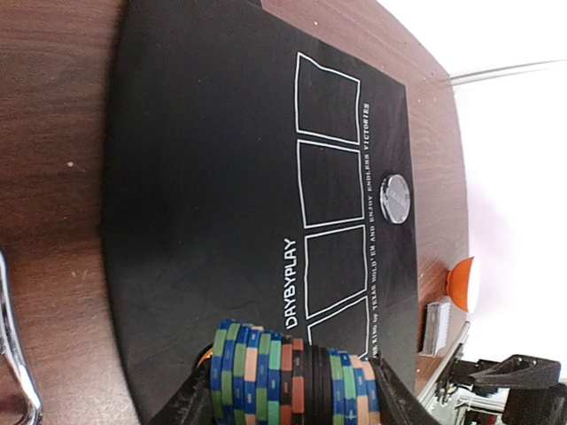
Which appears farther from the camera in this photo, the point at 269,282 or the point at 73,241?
the point at 269,282

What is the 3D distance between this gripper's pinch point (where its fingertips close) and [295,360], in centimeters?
1.9

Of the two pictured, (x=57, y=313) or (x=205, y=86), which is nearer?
(x=57, y=313)

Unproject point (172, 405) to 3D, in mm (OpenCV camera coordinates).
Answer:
(-30, 46, 60)

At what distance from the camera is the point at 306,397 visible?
70 mm

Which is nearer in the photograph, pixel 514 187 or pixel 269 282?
pixel 269 282

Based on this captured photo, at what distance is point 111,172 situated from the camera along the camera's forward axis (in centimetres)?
13.2

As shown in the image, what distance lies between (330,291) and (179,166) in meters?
0.173

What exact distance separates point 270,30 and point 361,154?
0.157 metres

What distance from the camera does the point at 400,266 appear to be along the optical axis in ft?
1.194

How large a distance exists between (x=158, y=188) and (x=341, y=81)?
8.36 inches

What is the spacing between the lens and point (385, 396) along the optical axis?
6.7cm

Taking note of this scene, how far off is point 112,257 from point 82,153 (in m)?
0.056

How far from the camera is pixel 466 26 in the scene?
0.448 m

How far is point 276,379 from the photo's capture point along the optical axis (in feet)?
0.241

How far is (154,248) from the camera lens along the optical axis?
149 millimetres

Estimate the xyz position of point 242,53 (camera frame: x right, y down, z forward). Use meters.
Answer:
(-0.035, -0.118, 0.186)

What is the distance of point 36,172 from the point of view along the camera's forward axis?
0.108 m

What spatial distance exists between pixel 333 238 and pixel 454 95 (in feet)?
2.564

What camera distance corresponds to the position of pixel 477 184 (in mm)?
730

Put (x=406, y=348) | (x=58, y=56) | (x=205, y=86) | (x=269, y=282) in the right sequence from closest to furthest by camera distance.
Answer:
1. (x=58, y=56)
2. (x=205, y=86)
3. (x=269, y=282)
4. (x=406, y=348)

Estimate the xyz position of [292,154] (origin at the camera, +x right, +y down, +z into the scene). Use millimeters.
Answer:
(1, -52, 227)

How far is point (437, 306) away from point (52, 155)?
50.9 centimetres

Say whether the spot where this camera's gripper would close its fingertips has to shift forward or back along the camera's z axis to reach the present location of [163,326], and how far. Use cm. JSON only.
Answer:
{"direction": "forward", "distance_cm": 5.7}

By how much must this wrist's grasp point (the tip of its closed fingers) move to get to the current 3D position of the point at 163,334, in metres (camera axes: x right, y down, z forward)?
(-0.074, 0.012, 0.057)

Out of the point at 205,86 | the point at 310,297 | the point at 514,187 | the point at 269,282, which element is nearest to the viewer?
the point at 205,86

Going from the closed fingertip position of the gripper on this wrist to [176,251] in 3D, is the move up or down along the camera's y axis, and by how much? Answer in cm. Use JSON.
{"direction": "up", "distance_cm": 3.5}
